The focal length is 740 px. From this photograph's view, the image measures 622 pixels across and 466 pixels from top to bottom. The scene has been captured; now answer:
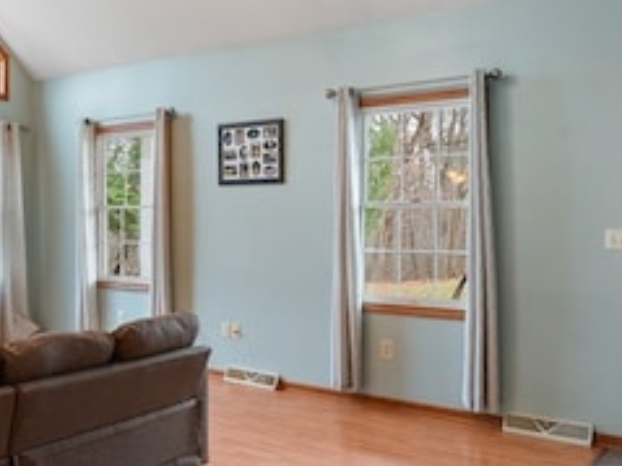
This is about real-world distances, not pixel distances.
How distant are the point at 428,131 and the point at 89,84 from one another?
315 cm

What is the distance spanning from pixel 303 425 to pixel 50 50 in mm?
4076

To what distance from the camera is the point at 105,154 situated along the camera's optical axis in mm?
6721

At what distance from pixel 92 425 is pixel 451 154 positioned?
334 cm

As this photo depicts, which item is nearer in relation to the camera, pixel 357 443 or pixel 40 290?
pixel 357 443

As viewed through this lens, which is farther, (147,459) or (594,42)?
(594,42)

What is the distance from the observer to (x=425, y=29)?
5.41 meters

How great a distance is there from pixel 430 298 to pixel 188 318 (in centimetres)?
239

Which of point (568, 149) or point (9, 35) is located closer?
point (568, 149)

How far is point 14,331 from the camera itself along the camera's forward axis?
660 centimetres

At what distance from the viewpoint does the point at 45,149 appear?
7.00 meters

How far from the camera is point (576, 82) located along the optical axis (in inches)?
197

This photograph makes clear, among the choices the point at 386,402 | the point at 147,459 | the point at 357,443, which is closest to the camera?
the point at 147,459

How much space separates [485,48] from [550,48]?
0.37 m

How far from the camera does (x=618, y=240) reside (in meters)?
4.94

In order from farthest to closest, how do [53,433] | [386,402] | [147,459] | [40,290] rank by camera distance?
1. [40,290]
2. [386,402]
3. [147,459]
4. [53,433]

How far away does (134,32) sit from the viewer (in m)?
6.08

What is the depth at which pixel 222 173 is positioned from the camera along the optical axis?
6.12 m

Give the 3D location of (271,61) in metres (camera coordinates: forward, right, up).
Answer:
(5.91, -0.35, 1.35)

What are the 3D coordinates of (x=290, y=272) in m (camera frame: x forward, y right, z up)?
(5.87, -0.21, -0.30)

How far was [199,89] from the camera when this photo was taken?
6199mm

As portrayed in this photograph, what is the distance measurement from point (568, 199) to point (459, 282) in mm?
859

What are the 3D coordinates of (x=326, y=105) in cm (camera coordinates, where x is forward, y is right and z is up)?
(571, 6, 95)
